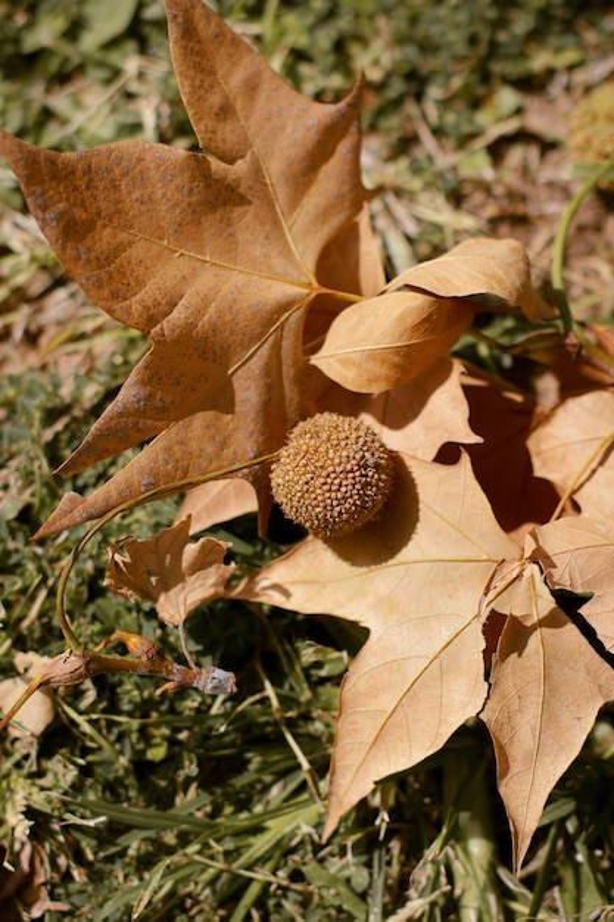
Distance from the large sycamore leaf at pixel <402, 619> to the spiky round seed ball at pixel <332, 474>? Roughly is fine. About 4 cm.
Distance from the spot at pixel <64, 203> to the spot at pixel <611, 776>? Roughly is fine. About 21 cm.
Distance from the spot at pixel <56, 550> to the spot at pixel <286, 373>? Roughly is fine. About 9 cm.
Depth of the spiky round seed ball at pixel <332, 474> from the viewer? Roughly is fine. About 32 cm.
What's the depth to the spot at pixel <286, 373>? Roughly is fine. About 34 cm.
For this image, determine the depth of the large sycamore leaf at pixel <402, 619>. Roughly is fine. About 33 cm.
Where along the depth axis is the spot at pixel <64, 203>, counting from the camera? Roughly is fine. About 31 cm.
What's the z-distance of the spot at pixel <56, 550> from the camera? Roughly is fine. About 38 cm.
